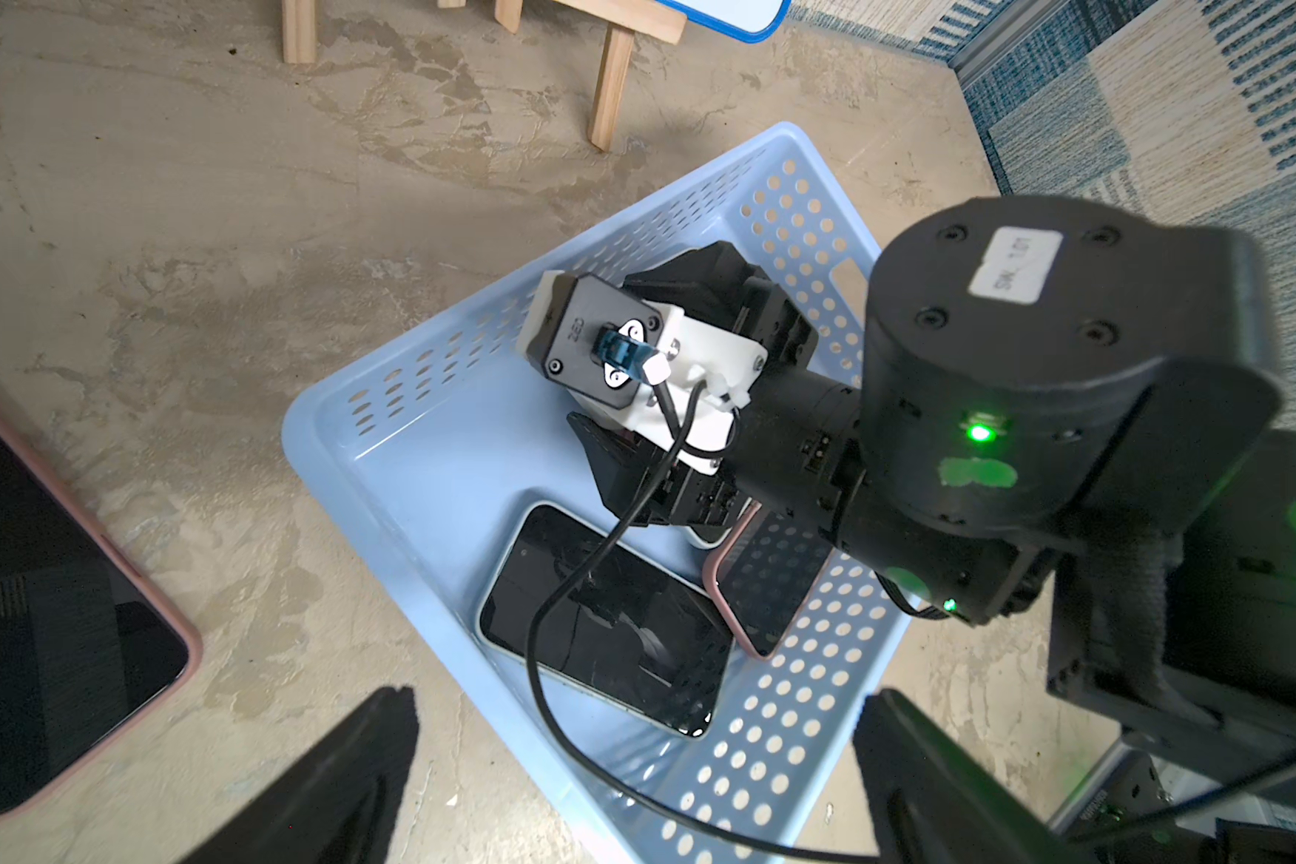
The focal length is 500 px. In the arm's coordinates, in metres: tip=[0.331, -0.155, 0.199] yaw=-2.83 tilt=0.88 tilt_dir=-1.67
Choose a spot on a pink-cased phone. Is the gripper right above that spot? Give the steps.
Pink-cased phone: at (780, 549)
Spot straight below the gripper: (492, 649)
Offset right in the picture ~ 0.171 m
Offset up in the picture ~ 0.050 m
Picture right, in the arm's axes = (cos(yaw), sin(yaw)) = (cos(-2.83), sin(-2.83)) = (-0.952, -0.307)
Picture up, in the arm's axes = (-sin(yaw), cos(yaw)) = (0.307, -0.952)
Move = offset right * picture right + offset up * picture up = 0.171 * (-0.952, -0.307) + 0.050 * (0.307, -0.952) = (-0.147, -0.100) m
Target = tip + move = (0.331, -0.155) + (-0.147, -0.100) = (0.184, -0.255) m
Distance to move = sqrt((-0.147)**2 + (-0.100)**2) = 0.178 m
Lined up (within 0.02 m)? 0.178 >= 0.02, so no
